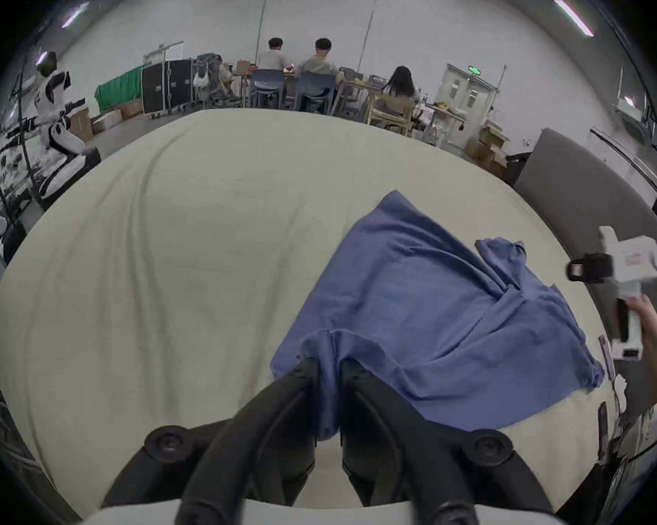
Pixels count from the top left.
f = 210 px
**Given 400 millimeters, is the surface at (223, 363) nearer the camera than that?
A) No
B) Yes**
B)

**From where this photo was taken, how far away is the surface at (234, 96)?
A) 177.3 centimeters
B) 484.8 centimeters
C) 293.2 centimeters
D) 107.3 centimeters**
C)

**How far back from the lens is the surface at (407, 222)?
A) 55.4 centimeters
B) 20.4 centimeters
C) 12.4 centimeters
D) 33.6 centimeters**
D)

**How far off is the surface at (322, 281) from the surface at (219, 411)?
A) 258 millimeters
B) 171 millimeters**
B)

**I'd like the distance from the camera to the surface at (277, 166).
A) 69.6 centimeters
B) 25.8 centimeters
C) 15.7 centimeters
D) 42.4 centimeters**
D)

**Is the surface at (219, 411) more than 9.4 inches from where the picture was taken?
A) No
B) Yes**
A)

